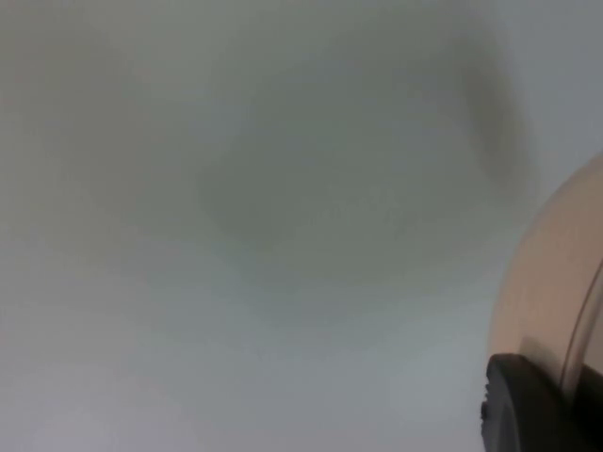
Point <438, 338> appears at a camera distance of 0.29 metres.
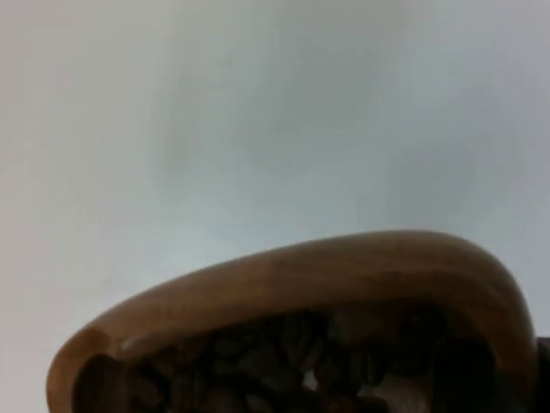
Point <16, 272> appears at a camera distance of 0.30 metres.
